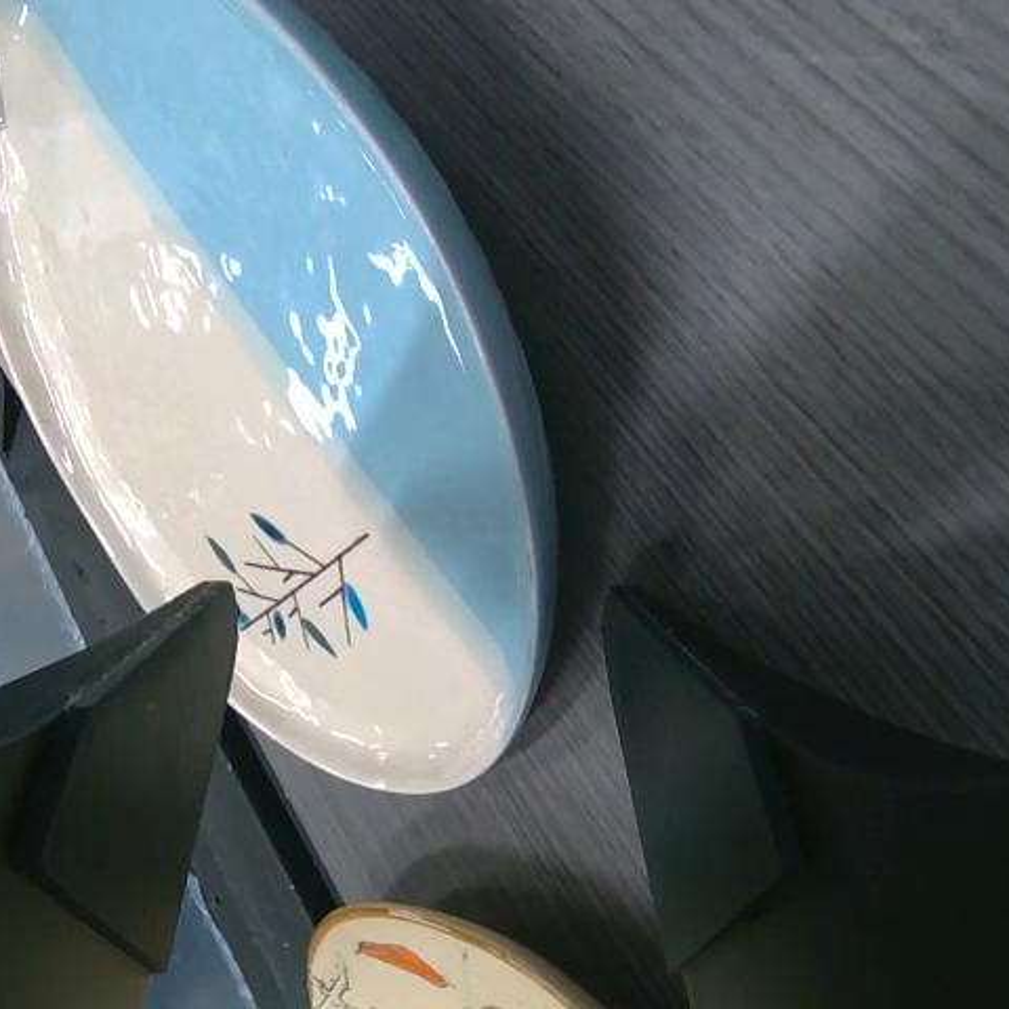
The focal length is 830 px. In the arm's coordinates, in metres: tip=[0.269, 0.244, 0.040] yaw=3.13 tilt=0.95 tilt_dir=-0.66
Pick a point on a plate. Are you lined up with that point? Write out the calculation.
Plate: at (257, 347)
Going straight down, the gripper lands at: (482, 576)
Gap right in the picture ≈ -0.065 m
Gap up in the picture ≈ 0.036 m
Picture right, in the arm's axes = (cos(yaw), sin(yaw)) = (cos(3.13), sin(3.13)) = (-1.000, 0.012)
Picture up, in the arm's axes = (-sin(yaw), cos(yaw)) = (-0.012, -1.000)
Move = gap right · picture right + gap up · picture up = -0.065 · (-1.000, 0.012) + 0.036 · (-0.012, -1.000) = (0.065, -0.037) m
New position = tip + move = (0.269, 0.244) + (0.065, -0.037) = (0.334, 0.207) m
Length of the move = √(0.065² + (-0.037)²) = 0.075 m
Lined up (within 0.02 m)? 0.075 ≥ 0.02, so no
